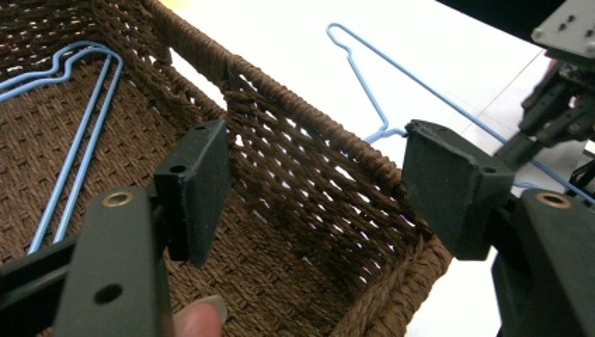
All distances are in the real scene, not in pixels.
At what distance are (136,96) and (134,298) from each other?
301mm

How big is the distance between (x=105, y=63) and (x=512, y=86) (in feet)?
1.639

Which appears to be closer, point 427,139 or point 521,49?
point 427,139

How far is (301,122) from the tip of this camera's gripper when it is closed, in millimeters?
56

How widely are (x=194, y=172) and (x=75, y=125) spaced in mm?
257

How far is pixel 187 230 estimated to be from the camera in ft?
0.263

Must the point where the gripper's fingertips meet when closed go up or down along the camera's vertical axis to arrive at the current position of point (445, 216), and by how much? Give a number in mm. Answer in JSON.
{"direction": "down", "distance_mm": 19}

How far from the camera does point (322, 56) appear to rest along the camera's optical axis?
15.53 inches

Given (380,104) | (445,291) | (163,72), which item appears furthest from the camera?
(380,104)

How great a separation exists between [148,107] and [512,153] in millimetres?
354

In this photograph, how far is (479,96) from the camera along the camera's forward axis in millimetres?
387

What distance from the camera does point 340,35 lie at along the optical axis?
0.435 meters

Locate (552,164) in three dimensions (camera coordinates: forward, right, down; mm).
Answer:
(324, 273, -4)

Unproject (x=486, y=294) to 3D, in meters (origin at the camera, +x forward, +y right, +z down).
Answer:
(0.227, 0.141, 0.094)

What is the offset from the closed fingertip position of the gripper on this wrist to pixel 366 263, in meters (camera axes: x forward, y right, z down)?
(0.066, 0.035, 0.059)

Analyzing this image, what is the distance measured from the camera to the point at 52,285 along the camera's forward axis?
0.204 feet

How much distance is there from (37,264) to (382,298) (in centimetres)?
10.5

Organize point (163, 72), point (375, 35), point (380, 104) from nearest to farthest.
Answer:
1. point (163, 72)
2. point (380, 104)
3. point (375, 35)

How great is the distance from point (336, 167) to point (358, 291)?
9.0 centimetres

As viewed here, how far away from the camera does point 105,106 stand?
0.909ft

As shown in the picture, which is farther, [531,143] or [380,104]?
[380,104]

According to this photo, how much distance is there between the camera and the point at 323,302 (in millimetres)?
204

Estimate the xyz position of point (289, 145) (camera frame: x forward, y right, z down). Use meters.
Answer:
(0.176, -0.004, -0.013)

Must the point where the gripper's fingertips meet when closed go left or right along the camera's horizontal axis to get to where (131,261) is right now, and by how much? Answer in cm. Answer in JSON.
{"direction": "left", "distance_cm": 3.5}

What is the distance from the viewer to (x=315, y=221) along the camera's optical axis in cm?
19.1

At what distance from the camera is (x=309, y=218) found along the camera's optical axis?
0.194 meters

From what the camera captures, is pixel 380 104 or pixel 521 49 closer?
pixel 380 104
